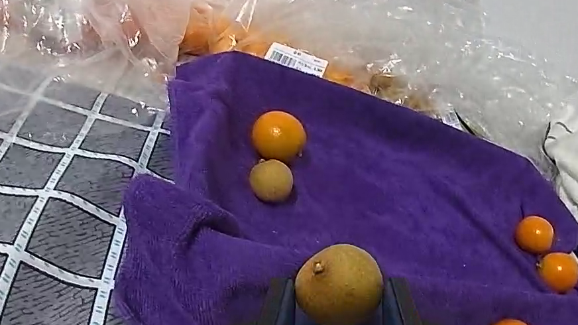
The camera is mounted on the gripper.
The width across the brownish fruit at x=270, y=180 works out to 25 millimetres.
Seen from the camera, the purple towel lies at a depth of 306 millimetres.
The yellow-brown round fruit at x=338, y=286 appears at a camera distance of 117 millimetres.
